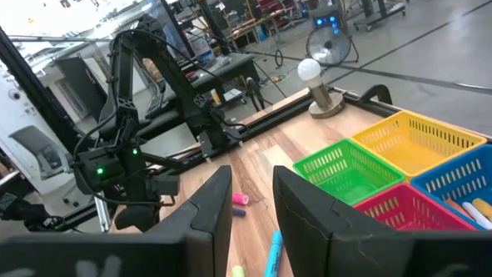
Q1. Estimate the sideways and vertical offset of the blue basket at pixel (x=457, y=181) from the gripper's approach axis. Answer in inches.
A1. right 11 inches, down 5 inches

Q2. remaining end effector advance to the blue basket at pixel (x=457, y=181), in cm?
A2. 21 centimeters

